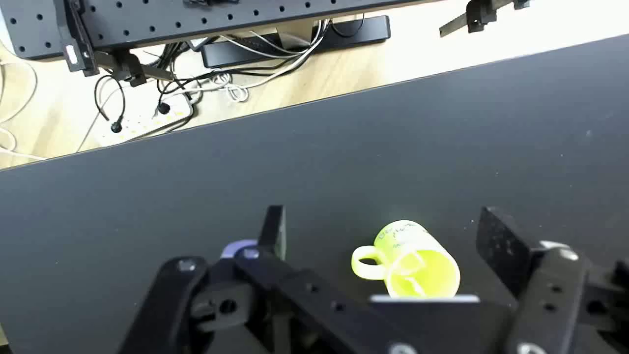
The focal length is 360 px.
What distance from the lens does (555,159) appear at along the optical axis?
1.631ft

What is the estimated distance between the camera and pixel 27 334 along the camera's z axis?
52.8 centimetres

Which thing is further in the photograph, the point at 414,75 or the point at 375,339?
the point at 414,75

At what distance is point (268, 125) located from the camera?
47.6cm

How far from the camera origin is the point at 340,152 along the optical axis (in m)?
0.487

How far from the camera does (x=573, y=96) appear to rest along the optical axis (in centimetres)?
48.0

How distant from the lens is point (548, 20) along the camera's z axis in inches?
47.28

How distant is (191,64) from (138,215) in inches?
33.80

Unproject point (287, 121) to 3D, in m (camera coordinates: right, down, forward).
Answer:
(-0.038, -0.076, 0.475)

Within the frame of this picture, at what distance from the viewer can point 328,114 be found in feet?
1.559

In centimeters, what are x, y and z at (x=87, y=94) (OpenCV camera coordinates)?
(-76.3, -28.0, 120.3)

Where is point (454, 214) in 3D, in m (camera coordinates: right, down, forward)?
(0.195, 0.050, 0.510)

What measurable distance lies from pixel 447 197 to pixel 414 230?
78mm

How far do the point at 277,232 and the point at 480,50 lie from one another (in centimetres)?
130.6

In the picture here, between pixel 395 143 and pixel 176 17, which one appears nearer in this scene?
pixel 176 17

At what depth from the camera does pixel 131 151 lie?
1.564 ft

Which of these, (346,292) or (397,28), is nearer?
(346,292)

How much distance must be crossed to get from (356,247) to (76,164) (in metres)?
0.394

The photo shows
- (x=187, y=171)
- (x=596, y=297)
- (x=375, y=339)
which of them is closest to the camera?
(x=375, y=339)

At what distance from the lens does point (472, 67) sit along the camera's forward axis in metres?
0.471

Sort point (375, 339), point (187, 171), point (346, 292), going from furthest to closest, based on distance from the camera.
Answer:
1. point (346, 292)
2. point (187, 171)
3. point (375, 339)

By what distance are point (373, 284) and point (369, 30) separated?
36.03 inches

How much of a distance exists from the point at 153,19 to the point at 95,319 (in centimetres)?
42.7
